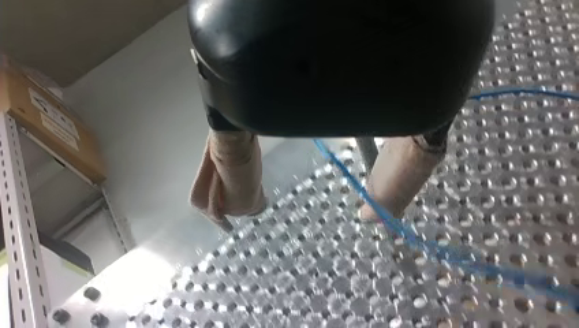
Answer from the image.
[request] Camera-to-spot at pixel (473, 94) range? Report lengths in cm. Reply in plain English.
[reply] The camera's distance to the spot at pixel (473, 94) comes out to 34 centimeters.
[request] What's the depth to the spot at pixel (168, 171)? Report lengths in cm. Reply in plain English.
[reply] The spot at pixel (168, 171) appears at a camera distance of 153 centimeters.
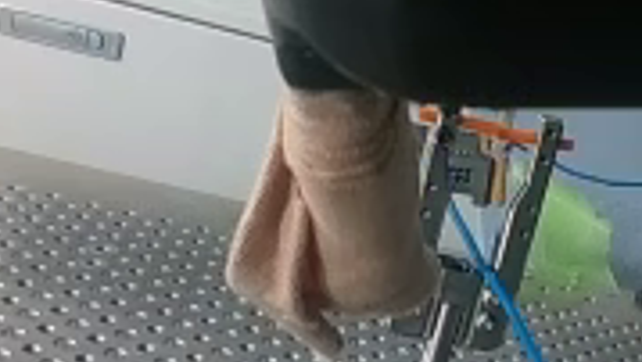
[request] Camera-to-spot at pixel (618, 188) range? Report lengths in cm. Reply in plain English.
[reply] The camera's distance to the spot at pixel (618, 188) comes out to 90 centimeters.
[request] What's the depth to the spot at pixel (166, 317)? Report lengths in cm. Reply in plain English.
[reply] The spot at pixel (166, 317) appears at a camera distance of 51 centimeters.
